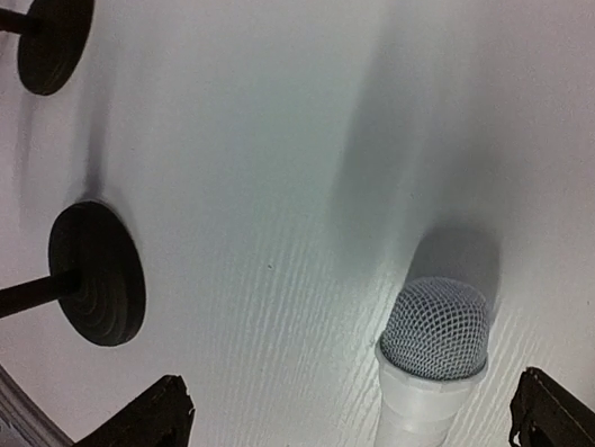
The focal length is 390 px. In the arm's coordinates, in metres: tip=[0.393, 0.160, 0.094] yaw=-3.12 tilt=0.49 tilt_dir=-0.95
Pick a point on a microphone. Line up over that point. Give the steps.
Microphone: pixel (431, 349)
Where the gripper would land: (404, 298)
Gap right in the image ≈ 0.018 m
Gap up in the image ≈ -0.004 m
Image right, in the arm's axes = (cos(yaw), sin(yaw)) = (cos(-3.12), sin(-3.12)) = (-1.000, -0.022)
Image up, in the arm's axes = (-sin(yaw), cos(yaw)) = (0.022, -1.000)
Move = gap right × image right + gap up × image up = 0.018 × (-1.000, -0.022) + (-0.004) × (0.022, -1.000) = (-0.018, 0.004) m
Target = tip + move = (0.393, 0.160) + (-0.018, 0.004) = (0.375, 0.164) m
Length of the move = √((-0.018)² + 0.004²) = 0.018 m
Lined up before the move (within 0.02 m)? 0.018 < 0.02, so yes
